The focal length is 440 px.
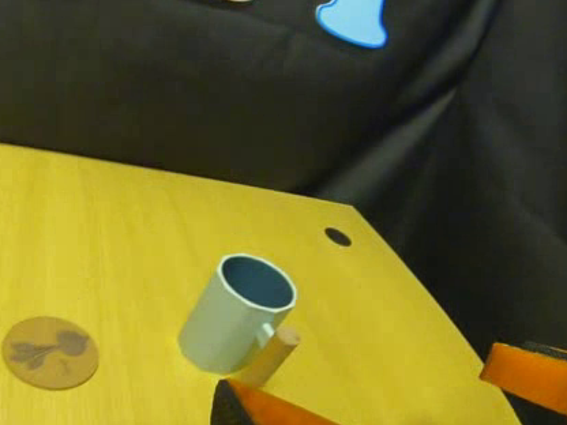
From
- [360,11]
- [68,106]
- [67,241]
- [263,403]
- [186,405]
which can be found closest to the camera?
[263,403]

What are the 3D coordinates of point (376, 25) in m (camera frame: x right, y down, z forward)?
(0.198, -0.363, 0.711)

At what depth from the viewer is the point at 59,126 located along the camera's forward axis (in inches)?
22.37

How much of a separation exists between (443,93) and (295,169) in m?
0.41

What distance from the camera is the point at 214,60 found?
24.43 inches

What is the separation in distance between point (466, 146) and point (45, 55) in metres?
0.84

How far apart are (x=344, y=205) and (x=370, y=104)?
25.9 centimetres

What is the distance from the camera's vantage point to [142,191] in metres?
0.62

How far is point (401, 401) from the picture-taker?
0.48 metres

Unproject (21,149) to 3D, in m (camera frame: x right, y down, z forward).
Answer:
(-0.385, -0.113, 0.559)

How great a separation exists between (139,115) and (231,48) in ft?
0.61

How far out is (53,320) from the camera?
0.33m

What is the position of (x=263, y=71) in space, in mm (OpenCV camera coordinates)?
(-18, -252, 671)

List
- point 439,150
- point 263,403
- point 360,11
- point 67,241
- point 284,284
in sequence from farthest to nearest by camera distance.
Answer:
1. point 439,150
2. point 360,11
3. point 67,241
4. point 284,284
5. point 263,403

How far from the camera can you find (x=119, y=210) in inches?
21.55

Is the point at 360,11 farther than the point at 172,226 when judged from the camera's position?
Yes

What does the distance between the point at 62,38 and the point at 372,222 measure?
77.7 centimetres

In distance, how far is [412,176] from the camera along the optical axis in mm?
981

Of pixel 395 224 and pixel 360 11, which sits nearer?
pixel 360 11

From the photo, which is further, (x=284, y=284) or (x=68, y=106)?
(x=68, y=106)

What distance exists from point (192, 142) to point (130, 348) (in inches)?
16.97

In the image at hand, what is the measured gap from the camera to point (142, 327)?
1.280 feet

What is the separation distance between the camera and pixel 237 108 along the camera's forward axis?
0.69 m
